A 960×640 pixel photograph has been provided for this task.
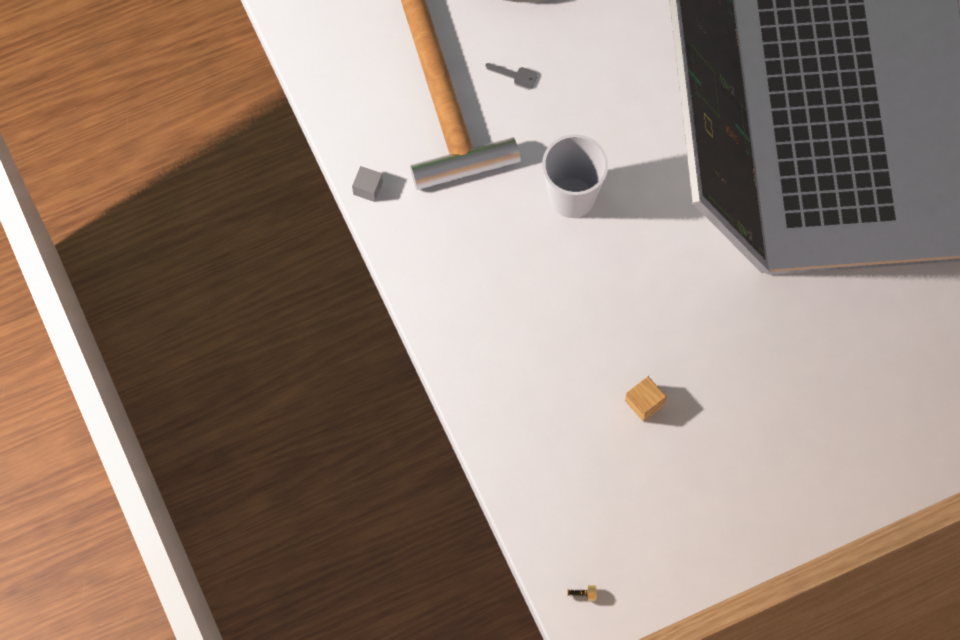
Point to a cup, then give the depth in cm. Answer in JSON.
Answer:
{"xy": [574, 174], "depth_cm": 236.1}

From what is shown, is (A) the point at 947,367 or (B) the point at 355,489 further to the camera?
(B) the point at 355,489

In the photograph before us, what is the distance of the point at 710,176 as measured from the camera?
2.186m

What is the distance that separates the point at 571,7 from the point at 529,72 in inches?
3.52

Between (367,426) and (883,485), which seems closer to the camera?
(883,485)

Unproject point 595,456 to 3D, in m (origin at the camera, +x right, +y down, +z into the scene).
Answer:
(0.113, 0.134, 2.273)

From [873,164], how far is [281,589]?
3.100 ft

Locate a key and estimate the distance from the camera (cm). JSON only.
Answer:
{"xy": [517, 76], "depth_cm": 240.7}

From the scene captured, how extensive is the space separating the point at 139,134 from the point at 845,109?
3.490 ft

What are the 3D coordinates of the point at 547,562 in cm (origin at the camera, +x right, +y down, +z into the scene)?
(6.5, 23.4, 223.7)

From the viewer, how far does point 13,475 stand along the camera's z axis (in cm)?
289.9

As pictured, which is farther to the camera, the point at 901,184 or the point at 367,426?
the point at 367,426

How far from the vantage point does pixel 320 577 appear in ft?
9.365

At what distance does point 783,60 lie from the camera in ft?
7.883

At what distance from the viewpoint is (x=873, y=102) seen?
93.99 inches

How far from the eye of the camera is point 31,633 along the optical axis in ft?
9.291

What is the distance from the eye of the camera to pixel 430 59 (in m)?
2.390

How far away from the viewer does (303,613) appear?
2839 mm

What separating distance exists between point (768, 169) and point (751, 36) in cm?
15.1
